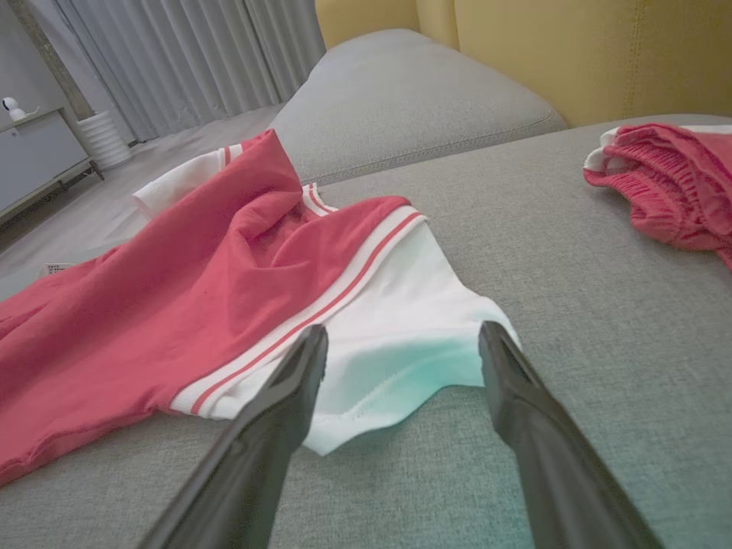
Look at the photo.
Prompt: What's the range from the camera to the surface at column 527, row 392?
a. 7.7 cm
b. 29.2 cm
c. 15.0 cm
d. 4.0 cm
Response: a. 7.7 cm

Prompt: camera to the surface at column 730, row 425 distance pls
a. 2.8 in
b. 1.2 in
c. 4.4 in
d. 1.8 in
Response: c. 4.4 in

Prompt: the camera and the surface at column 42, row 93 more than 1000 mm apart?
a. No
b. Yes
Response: b. Yes

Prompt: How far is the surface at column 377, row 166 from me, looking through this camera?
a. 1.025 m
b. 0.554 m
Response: b. 0.554 m

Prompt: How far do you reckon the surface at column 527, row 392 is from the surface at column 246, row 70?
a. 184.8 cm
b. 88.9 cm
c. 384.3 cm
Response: c. 384.3 cm

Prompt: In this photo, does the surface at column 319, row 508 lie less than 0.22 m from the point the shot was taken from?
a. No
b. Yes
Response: b. Yes

